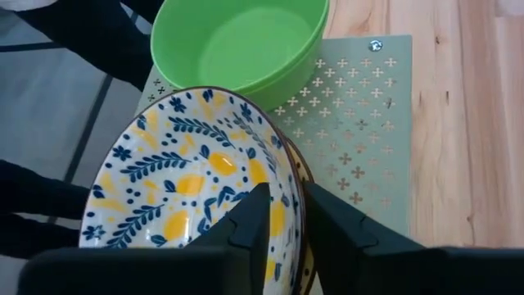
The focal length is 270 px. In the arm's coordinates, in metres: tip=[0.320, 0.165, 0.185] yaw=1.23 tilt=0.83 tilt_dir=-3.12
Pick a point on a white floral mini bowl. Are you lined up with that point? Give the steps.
White floral mini bowl: pixel (189, 180)
Where the gripper would land if it went straight down: (340, 238)
Error right in the image ~ -0.060 m
Error up in the image ~ 0.017 m
Image right, in the arm's axes = (cos(yaw), sin(yaw)) = (cos(1.23), sin(1.23)) = (0.334, 0.942)
Image up, in the arm's axes = (-sin(yaw), cos(yaw)) = (-0.942, 0.334)
Move = error right * image right + error up * image up = -0.060 * (0.334, 0.942) + 0.017 * (-0.942, 0.334) = (-0.036, -0.051) m
Target = tip + move = (0.320, 0.165) + (-0.036, -0.051) = (0.284, 0.114) m
Distance to move = sqrt((-0.036)**2 + (-0.051)**2) = 0.062 m
Lined up (within 0.02 m)? 0.062 >= 0.02, so no
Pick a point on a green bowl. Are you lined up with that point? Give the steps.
Green bowl: pixel (246, 41)
Where the gripper would land if it went straight down: (340, 238)
Error right in the image ~ -0.040 m
Error up in the image ~ 0.134 m
Image right, in the arm's axes = (cos(yaw), sin(yaw)) = (cos(1.23), sin(1.23)) = (0.334, 0.942)
Image up, in the arm's axes = (-sin(yaw), cos(yaw)) = (-0.942, 0.334)
Move = error right * image right + error up * image up = -0.040 * (0.334, 0.942) + 0.134 * (-0.942, 0.334) = (-0.140, 0.007) m
Target = tip + move = (0.320, 0.165) + (-0.140, 0.007) = (0.180, 0.172) m
Distance to move = sqrt((-0.140)**2 + 0.007**2) = 0.140 m
Lined up (within 0.02 m)? 0.140 >= 0.02, so no
